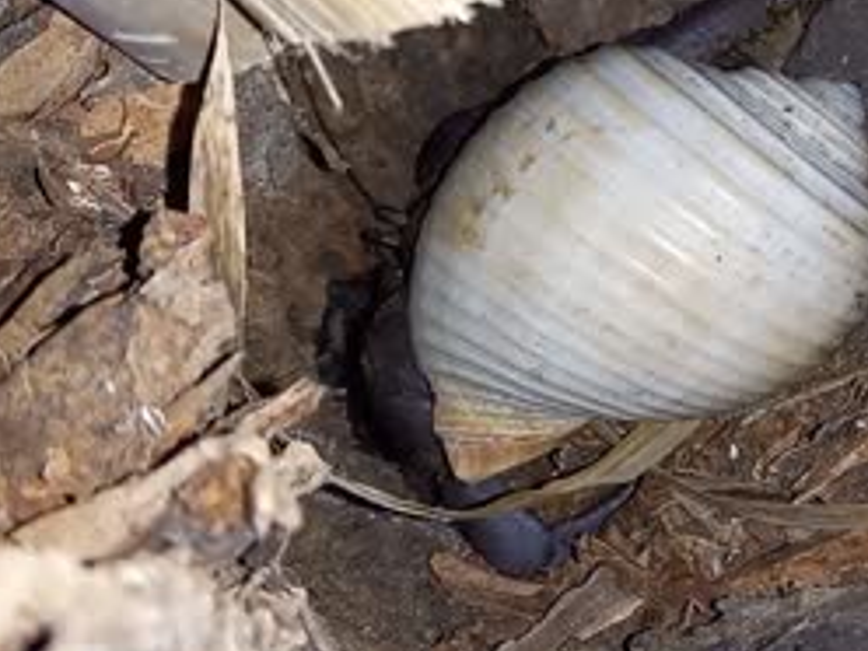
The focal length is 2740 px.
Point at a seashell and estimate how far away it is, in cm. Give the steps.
Pixel: (638, 250)
Endpoints: (418, 358), (866, 141)
Size in pixels = √((866 − 418)² + (358 − 141)²) = 498 px
Actual size ≈ 7.2 cm
Depth = focal length × actual size / size in pixels = 2740 × 7.2 / 498 = 39.6 cm
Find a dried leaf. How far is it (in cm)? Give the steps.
Pixel: (579, 481)
Endpoints: (337, 488), (698, 428)
Size in pixels = √((698 − 337)² + (488 − 428)²) = 366 px
Actual size ≈ 5.7 cm
Depth = focal length × actual size / size in pixels = 2740 × 5.7 / 366 = 42.7 cm
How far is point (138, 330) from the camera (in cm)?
32.1
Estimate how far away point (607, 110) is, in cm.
39.2
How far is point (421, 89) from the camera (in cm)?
40.9
